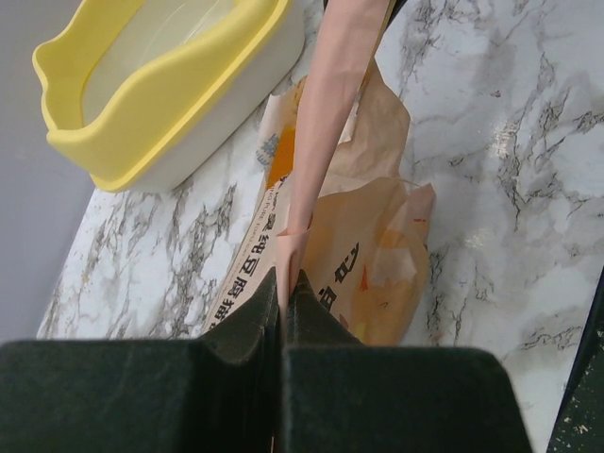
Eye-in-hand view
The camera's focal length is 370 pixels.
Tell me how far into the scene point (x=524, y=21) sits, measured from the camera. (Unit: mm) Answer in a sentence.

Along the camera's viewing axis, point (x=524, y=21) is 332mm out.

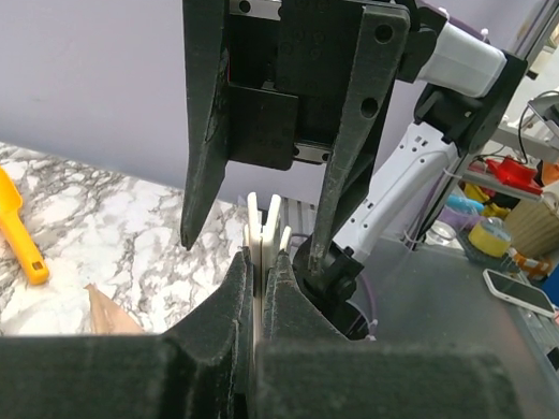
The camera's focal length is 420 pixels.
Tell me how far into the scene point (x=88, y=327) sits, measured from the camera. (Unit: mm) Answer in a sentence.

Along the camera's viewing axis, point (x=88, y=327) is 514mm out.

